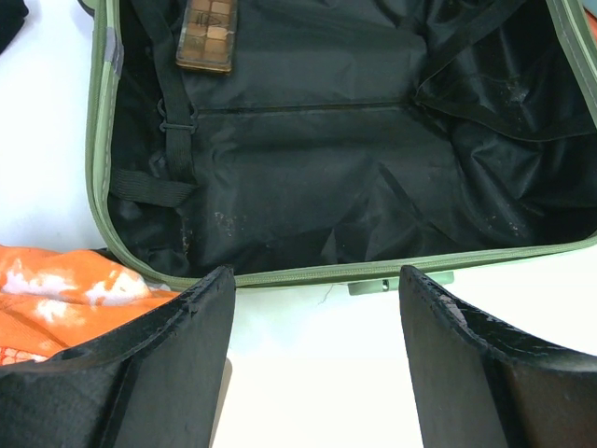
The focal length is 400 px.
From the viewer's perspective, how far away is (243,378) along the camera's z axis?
34.3 cm

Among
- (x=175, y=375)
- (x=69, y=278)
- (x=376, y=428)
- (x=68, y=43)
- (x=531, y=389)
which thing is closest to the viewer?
(x=531, y=389)

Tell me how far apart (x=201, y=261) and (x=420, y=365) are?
26.5 centimetres

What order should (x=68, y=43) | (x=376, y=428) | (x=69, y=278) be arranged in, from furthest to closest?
1. (x=68, y=43)
2. (x=376, y=428)
3. (x=69, y=278)

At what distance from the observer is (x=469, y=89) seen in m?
0.402

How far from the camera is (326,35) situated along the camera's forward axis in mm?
443

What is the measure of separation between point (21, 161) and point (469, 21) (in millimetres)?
474

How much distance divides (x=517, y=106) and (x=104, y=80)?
0.377 metres

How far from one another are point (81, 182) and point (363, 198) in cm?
26.4

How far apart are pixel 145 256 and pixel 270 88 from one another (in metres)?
0.229

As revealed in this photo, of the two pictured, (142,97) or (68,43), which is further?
(68,43)

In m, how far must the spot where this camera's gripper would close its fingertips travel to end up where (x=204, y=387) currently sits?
0.056

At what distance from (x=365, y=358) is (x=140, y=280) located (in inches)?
8.52

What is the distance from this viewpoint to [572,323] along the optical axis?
14.84 inches

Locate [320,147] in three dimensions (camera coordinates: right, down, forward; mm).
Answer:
(22, -74, 393)

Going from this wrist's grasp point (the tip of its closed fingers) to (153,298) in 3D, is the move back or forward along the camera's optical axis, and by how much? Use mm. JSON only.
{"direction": "forward", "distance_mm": 67}

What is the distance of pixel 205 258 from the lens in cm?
35.4

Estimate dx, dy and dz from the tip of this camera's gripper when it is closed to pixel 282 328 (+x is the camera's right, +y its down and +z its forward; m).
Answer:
(-0.020, 0.073, 0.208)

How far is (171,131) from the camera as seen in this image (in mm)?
383

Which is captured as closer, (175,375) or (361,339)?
(175,375)

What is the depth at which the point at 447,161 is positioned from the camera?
393mm

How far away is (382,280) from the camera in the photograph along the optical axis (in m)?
0.282

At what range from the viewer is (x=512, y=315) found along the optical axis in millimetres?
376

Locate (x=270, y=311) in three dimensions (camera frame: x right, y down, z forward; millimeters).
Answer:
(-24, 78, 361)

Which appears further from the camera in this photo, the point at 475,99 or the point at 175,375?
the point at 475,99

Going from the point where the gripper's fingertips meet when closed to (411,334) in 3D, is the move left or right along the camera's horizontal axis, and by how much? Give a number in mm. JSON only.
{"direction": "right", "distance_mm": 29}

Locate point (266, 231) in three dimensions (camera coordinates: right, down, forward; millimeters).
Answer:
(-28, 6, 365)
